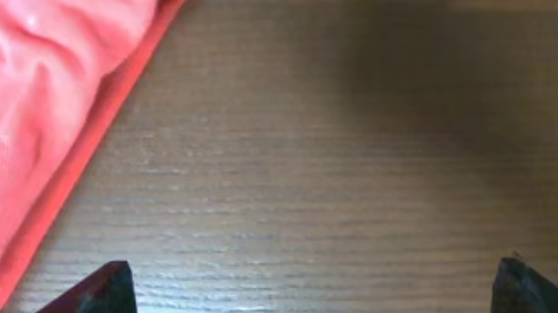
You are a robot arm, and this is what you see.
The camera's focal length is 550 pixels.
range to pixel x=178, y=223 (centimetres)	23.7
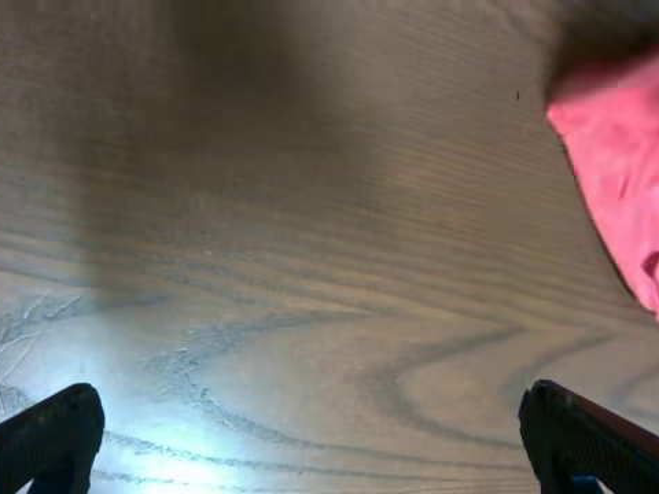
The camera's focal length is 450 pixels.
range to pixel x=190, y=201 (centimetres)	20.8
